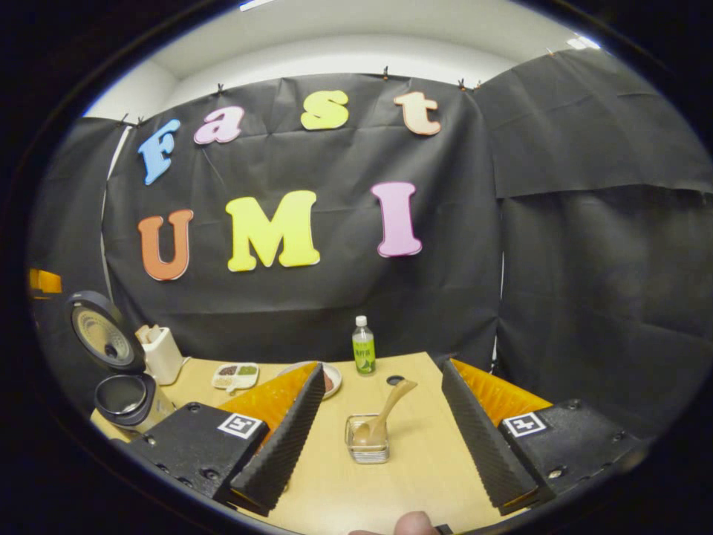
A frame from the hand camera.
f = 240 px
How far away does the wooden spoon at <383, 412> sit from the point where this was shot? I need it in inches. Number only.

13.5

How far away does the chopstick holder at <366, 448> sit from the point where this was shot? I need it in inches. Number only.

11.4

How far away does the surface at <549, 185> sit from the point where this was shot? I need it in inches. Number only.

23.4

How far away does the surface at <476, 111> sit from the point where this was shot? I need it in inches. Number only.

33.8

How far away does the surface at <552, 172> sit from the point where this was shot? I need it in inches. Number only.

22.4

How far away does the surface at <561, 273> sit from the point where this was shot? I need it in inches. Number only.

23.0

